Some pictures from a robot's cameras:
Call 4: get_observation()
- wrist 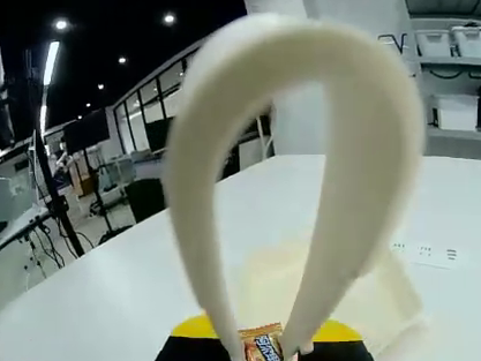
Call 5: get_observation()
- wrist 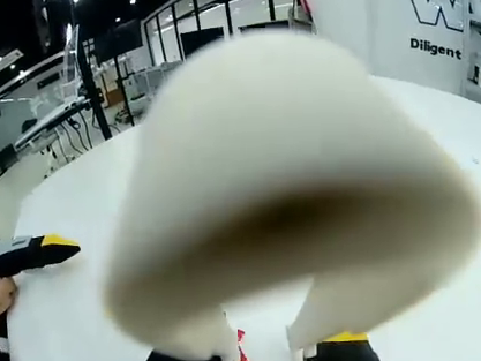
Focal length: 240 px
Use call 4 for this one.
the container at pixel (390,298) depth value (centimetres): 20
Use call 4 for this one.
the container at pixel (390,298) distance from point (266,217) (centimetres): 33
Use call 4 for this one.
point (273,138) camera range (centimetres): 274
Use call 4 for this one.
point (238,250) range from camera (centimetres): 40
